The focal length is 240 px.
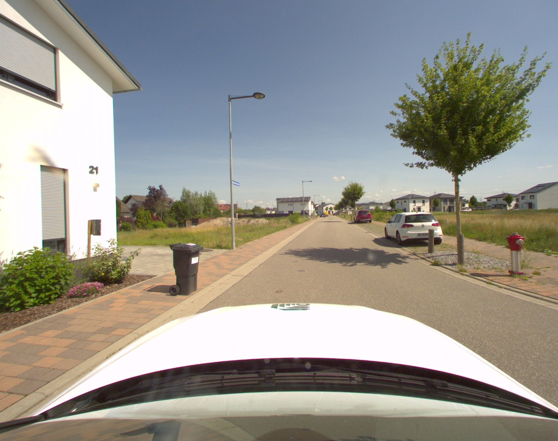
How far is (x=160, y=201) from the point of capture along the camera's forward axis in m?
48.4

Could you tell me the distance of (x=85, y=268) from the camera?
540 centimetres

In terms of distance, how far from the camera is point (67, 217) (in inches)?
254

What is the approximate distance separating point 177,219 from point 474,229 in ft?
172

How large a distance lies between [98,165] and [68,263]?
150 inches

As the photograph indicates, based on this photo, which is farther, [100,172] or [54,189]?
[100,172]

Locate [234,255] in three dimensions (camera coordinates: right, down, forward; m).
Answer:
(-1.59, 1.25, 8.75)

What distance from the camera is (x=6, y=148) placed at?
522 cm

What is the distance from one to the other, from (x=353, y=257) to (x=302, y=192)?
101ft

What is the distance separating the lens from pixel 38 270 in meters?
4.14

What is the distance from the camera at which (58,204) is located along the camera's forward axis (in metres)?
6.33

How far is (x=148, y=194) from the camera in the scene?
48.2 metres

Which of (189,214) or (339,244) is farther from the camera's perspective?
(189,214)

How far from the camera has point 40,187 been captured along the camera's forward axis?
583cm

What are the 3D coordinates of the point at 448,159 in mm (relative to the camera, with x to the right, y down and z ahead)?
(5253, -1858, 7125)

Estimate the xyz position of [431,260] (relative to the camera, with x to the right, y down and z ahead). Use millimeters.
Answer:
(4809, 1229, 7351)

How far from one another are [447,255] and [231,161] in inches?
339

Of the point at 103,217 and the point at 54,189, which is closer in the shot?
the point at 54,189

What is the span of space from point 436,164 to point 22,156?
11.1 meters

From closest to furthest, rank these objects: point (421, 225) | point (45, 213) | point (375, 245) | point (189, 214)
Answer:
point (45, 213) < point (421, 225) < point (375, 245) < point (189, 214)

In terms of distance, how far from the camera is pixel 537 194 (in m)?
75.8

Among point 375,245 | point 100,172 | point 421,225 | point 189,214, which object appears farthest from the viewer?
point 189,214

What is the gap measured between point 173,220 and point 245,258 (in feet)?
161
